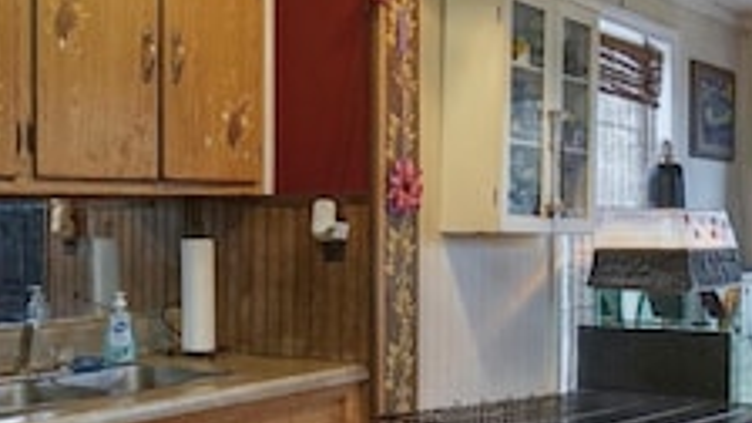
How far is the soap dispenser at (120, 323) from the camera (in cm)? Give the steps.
Edge pixels: (120, 290), (120, 365)
Actual size ≈ 20.9 cm
Size in pixels = 365 − 290 = 75 px
Focal length ≈ 1080 px
Depth = focal length × actual size / size in pixels = 1080 × 20.9 / 75 = 301.0 cm
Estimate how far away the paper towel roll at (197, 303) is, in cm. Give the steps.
Edge pixels: (198, 236), (197, 355)
Actual size ≈ 34.7 cm
Size in pixels = √((198 − 197)² + (355 − 236)²) = 119 px
Depth = focal length × actual size / size in pixels = 1080 × 34.7 / 119 = 314.9 cm
